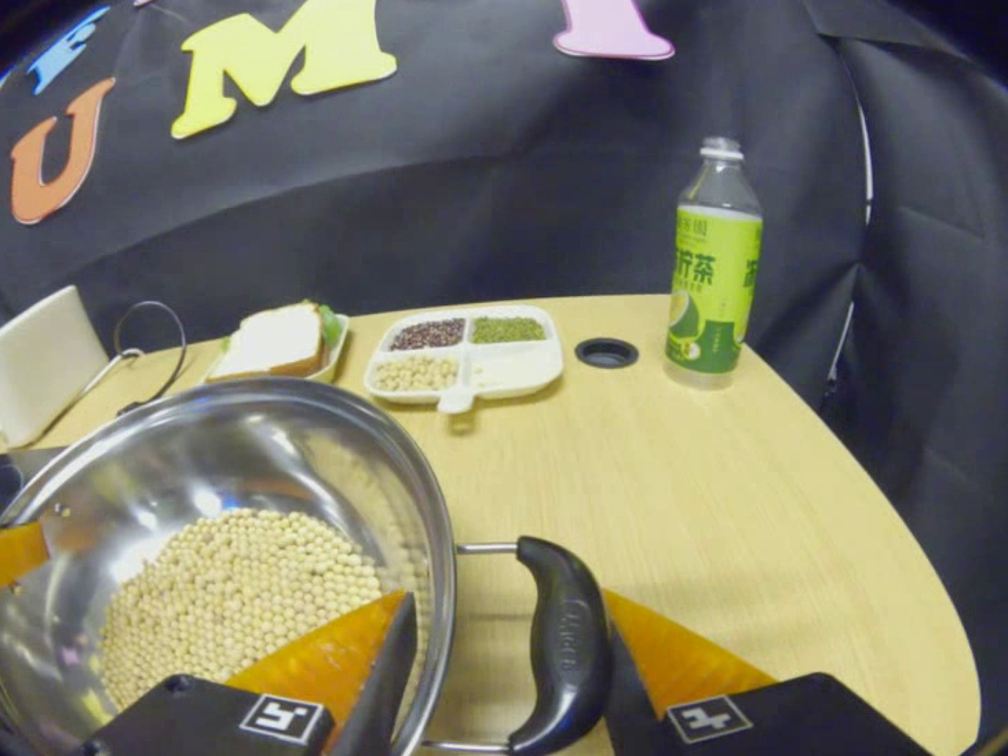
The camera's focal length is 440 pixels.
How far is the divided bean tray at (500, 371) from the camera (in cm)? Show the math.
Real size ≈ 16.6 cm
Opposite edges: (365, 369), (561, 351)
Size in pixels = √((561 − 365)² + (369 − 351)²) = 197 px
Distance = focal length × real size ÷ size in pixels = 440 × 16.6 ÷ 197 = 37.1 cm
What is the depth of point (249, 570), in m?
0.198
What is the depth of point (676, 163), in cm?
47.6
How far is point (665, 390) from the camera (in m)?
0.320
